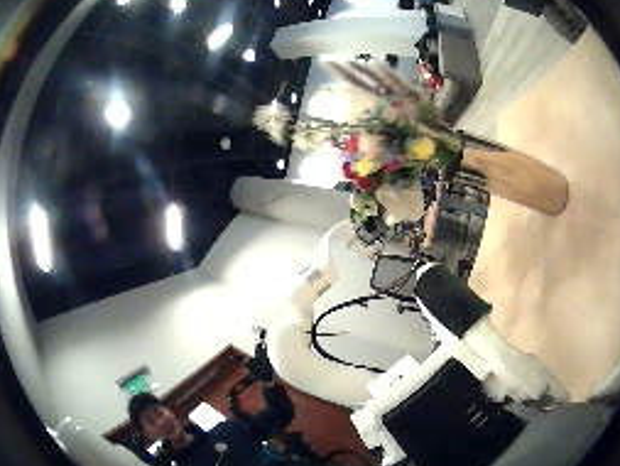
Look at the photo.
Prompt: The spot at 366,327 closer than 1 m to the lens? True or false?
Response: false

Prompt: Is the spot at 361,310 nearer the camera than the spot at 327,217, or is it the reverse?
Response: Looks like the spot at 361,310.

Prompt: Compute the depth of the spot at 231,268 in camera coordinates. Use m. A rough figure will do.
Response: 2.6 m from the camera.

